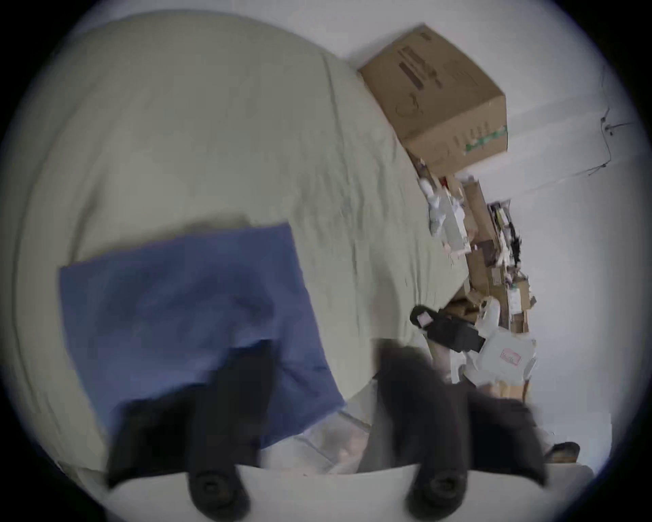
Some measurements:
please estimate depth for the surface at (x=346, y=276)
It's about 244 mm away.

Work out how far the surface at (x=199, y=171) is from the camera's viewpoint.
Maybe 155 mm.

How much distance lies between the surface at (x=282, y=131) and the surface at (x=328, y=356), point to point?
They're about 299 mm apart.

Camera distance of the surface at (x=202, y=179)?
156 mm, roughly.

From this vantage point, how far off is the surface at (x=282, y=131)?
228 mm or so.

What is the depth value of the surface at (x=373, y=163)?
The camera is 353 mm from the surface at (x=373, y=163).

